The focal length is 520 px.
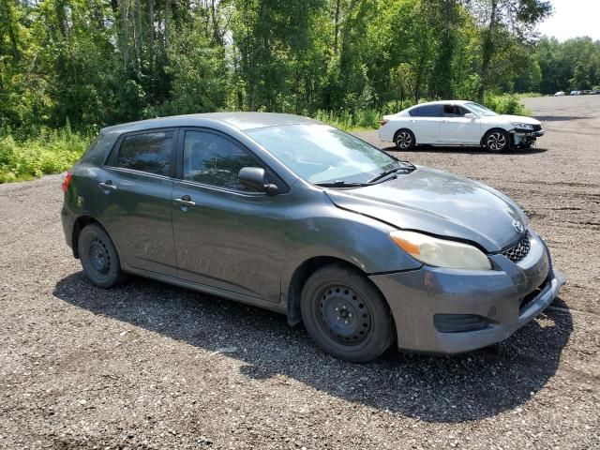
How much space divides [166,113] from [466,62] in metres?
23.6

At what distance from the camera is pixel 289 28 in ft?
80.5

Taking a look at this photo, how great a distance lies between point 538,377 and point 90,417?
9.54 ft

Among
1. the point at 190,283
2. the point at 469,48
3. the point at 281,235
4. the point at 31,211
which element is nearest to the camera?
the point at 281,235

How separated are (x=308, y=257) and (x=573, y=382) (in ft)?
6.30

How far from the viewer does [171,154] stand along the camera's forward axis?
15.5 feet

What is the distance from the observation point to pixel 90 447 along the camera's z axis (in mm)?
2971

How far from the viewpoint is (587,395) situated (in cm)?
323

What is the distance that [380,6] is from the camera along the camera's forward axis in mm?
37375

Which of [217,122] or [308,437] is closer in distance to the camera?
[308,437]

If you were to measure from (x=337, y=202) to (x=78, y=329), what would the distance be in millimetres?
2586

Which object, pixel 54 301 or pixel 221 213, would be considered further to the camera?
pixel 54 301

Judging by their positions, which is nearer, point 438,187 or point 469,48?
point 438,187

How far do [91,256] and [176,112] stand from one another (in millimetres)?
15455

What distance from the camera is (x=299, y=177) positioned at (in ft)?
13.1

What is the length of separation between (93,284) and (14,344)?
130cm

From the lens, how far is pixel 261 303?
13.5 ft

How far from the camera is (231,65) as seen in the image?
25.1 metres

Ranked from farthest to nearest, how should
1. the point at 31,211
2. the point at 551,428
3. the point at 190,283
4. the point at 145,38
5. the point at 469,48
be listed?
the point at 469,48
the point at 145,38
the point at 31,211
the point at 190,283
the point at 551,428

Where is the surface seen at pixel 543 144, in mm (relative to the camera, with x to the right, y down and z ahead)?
(7753, -2555, 16516)

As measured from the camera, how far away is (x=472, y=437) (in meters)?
2.89

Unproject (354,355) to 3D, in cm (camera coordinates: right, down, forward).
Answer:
(39, 93, 368)

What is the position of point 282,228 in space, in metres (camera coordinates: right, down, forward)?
(-0.13, 0.02, 3.86)
